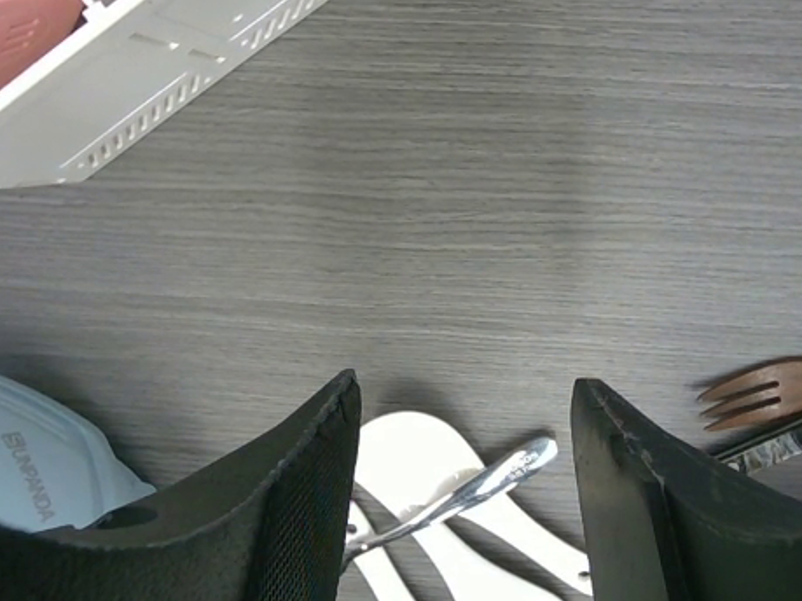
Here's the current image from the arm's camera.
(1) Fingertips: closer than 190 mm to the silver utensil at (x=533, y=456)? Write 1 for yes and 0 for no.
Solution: 1
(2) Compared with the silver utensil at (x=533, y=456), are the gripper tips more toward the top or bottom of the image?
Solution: top
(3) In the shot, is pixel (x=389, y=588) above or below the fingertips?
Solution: below
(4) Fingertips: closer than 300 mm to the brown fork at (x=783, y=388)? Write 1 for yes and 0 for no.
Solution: 1
